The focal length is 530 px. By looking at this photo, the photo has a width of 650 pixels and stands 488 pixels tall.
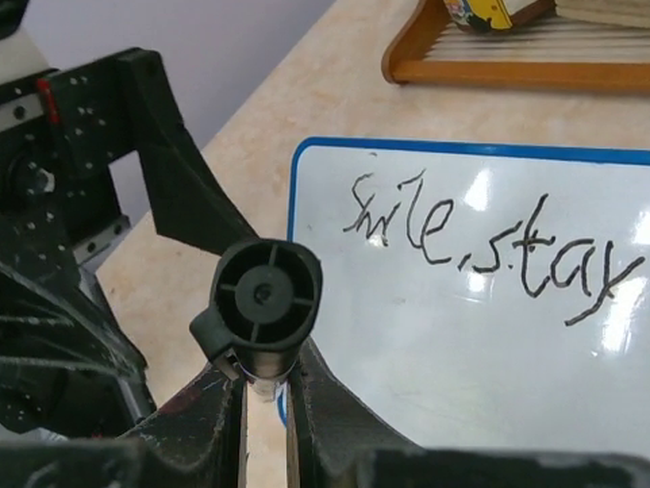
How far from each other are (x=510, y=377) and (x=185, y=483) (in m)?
0.237

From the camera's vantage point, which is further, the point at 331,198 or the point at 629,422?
the point at 331,198

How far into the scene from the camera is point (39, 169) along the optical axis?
23.9 centimetres

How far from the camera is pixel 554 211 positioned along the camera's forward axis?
236 mm

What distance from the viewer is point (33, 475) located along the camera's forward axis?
3.1 centimetres

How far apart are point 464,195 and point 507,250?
0.034 meters

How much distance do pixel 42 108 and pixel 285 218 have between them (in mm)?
342

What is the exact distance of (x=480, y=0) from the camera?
1.575 feet

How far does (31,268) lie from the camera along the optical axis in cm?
19.8

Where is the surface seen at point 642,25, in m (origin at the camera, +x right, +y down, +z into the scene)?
(0.237, -0.164, 0.419)

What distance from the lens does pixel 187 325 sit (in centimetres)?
55.1

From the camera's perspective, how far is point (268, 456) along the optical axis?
41.0 centimetres

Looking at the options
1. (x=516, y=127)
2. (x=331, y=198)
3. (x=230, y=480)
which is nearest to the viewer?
(x=230, y=480)

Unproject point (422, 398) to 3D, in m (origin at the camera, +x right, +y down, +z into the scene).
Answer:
(0.053, 0.084, 0.291)

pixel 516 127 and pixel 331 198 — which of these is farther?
pixel 516 127

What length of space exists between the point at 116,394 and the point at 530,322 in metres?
0.437

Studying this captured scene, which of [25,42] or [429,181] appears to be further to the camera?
[429,181]

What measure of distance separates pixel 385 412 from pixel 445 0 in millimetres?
390

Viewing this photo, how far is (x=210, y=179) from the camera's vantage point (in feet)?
0.901

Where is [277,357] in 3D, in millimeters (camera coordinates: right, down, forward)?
(-8, 19, 86)

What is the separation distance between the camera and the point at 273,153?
2.116 feet

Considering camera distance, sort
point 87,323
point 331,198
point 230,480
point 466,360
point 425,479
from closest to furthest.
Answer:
point 425,479 < point 230,480 < point 87,323 < point 466,360 < point 331,198

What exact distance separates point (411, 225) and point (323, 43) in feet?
1.696
